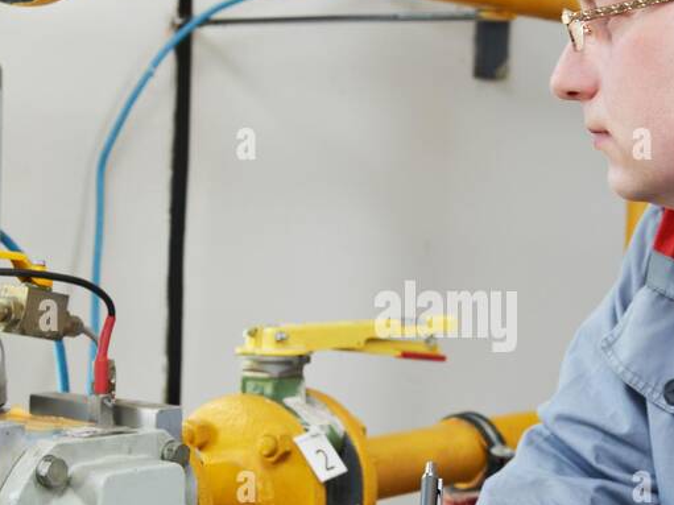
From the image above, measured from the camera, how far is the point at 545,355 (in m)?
2.51

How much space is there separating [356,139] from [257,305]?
296 mm

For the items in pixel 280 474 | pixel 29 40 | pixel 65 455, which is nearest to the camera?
pixel 65 455

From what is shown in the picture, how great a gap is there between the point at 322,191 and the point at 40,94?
49 cm

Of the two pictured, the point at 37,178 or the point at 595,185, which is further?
the point at 595,185

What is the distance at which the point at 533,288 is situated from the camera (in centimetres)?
247

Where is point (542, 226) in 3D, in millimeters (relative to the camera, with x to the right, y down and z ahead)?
(335, -43, 2487)

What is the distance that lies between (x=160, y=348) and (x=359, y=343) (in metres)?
0.43

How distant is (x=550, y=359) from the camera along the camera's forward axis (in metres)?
2.53

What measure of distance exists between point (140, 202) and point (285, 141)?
0.27 m

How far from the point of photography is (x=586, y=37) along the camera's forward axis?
1.16m

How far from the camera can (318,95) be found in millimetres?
2062

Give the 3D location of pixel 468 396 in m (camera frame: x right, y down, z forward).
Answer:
(0.21, 0.22, 2.37)

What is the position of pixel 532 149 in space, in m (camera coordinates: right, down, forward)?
(0.31, -0.17, 2.47)

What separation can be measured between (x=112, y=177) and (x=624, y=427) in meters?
0.76

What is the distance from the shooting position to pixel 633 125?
3.71 ft

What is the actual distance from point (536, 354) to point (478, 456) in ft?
2.87

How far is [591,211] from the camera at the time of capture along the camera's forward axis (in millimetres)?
2588

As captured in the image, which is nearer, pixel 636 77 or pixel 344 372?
pixel 636 77

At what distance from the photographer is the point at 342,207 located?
2109 mm

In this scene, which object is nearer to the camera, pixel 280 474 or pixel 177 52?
pixel 280 474

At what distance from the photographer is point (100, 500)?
107 cm

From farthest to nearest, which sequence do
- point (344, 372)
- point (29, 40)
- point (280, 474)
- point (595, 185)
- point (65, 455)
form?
1. point (595, 185)
2. point (344, 372)
3. point (29, 40)
4. point (280, 474)
5. point (65, 455)
